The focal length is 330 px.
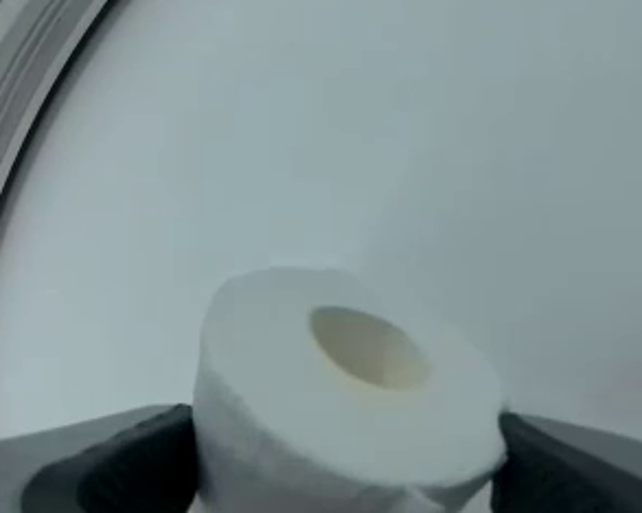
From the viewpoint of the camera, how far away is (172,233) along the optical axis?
0.434 m

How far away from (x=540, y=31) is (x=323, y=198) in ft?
0.948

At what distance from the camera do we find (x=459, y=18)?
0.307 metres

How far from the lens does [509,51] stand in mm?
270

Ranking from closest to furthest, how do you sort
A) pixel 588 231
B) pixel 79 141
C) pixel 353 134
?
pixel 588 231 → pixel 353 134 → pixel 79 141

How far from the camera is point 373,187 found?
305 mm

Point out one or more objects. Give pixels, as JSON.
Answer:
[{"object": "new roll", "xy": [342, 424]}]

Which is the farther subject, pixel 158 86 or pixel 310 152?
pixel 158 86

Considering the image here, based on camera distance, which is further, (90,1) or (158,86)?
(90,1)

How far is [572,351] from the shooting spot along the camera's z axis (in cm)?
19.5

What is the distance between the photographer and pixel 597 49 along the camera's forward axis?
0.226m

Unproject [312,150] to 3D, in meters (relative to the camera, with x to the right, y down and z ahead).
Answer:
(-0.010, -0.116, 0.352)

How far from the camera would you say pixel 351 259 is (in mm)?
297

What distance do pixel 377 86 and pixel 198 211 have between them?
26.9cm

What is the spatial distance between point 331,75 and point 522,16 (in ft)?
0.750

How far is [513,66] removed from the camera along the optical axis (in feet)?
0.868

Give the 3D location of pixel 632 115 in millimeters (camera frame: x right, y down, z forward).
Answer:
(266, -123, 202)

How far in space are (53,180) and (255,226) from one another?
0.826 meters
